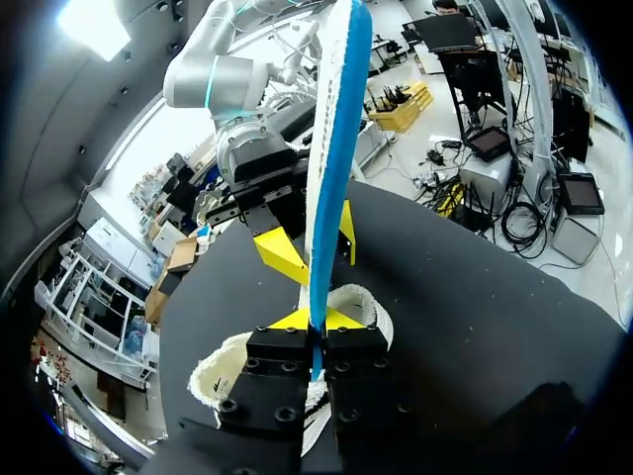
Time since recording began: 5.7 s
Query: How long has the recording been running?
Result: The recording has been running for 5.7 seconds.
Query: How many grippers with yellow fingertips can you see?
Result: Two grippers
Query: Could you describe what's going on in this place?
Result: A gripper is holding up a long, flat blue and white piece above a dark table, where some off-white curled material lies. A pale robot arm stands on the far side of the table. Around it is a cluttered lab-like room with cables, screens, boxes and a yellow crate.
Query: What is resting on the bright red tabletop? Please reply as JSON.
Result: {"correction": "The tabletop is dark grey or black, not bright red.", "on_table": "off-white, curled fabric-like material"}
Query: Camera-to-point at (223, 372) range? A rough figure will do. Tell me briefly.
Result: I'd say 0.12 m.
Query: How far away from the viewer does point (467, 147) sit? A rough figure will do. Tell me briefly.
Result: It's 1.23 m away.
